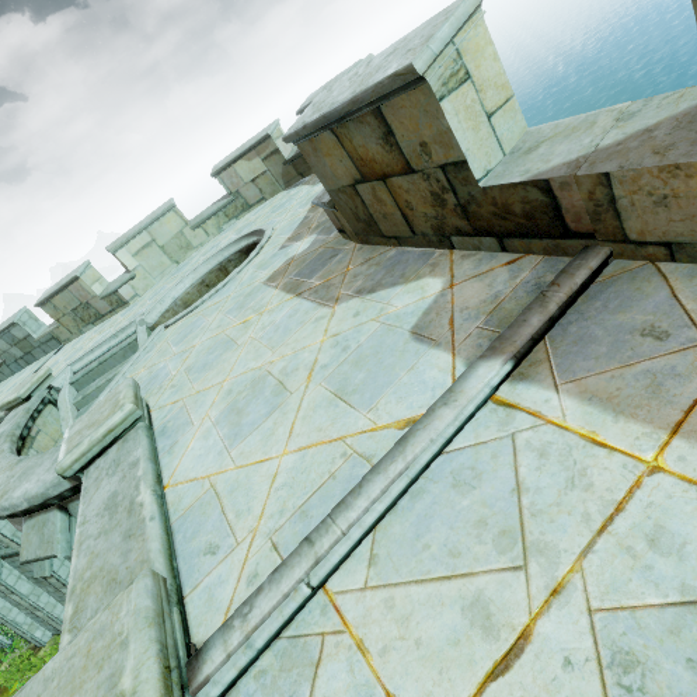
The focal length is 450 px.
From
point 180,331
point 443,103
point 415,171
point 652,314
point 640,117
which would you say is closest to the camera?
point 652,314

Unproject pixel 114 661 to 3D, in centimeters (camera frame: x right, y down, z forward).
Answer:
(-99, 131, 194)

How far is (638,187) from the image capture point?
217 cm

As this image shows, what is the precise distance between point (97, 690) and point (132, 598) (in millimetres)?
365

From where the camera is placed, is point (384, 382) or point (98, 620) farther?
point (384, 382)

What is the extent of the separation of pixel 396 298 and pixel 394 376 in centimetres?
101

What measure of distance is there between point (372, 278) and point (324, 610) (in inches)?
118

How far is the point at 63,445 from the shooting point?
4.65 meters

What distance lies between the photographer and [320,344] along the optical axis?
3.94 m

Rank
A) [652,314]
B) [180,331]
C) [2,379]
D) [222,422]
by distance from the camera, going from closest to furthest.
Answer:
[652,314]
[222,422]
[180,331]
[2,379]

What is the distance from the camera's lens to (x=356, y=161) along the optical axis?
3958 millimetres

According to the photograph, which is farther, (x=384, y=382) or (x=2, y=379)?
(x=2, y=379)

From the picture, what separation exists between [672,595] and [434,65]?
2.79 meters

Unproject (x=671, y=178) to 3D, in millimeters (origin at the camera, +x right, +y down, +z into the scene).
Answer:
(1461, -776, 2022)

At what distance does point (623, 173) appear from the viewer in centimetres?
217

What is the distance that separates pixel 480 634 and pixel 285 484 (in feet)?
4.81

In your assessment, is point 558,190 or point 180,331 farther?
point 180,331

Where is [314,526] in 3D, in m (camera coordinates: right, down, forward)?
(-0.18, 0.93, 2.41)

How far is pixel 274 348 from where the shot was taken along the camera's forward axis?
4.45m

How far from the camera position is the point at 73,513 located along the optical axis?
17.7ft

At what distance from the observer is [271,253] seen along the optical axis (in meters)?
7.51

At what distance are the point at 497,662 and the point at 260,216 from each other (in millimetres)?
10849

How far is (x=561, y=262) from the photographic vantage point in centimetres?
286
